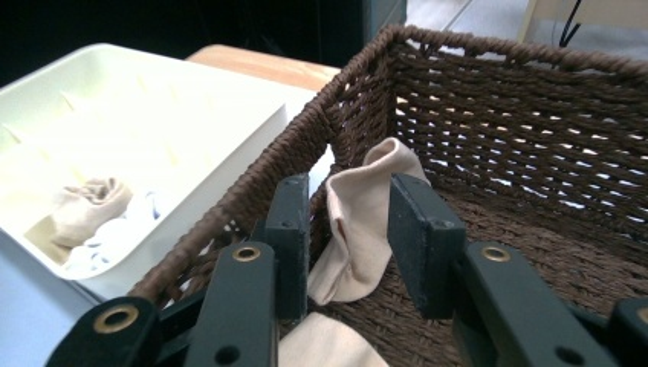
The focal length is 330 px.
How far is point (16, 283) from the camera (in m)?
0.264
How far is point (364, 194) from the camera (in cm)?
21.5
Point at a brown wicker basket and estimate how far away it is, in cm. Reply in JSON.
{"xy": [518, 118], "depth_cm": 21.3}
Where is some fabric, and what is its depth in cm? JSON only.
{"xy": [323, 344], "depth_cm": 17.3}
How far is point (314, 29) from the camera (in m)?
1.339
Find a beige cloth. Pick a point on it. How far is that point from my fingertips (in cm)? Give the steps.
Where the fingertips would meet: pixel (349, 208), depth ~ 11.2 cm
Beige cloth: pixel (356, 254), depth ~ 21.5 cm
Forward = object depth - fingertip depth = 21.5 - 11.2 = 10.3 cm
Right of the fingertips ~ 1.3 cm
Down from the fingertips ~ 3.7 cm
Distance = sqrt(forward**2 + right**2 + down**2) = sqrt(10.3**2 + 1.3**2 + 3.7**2) = 11.0 cm
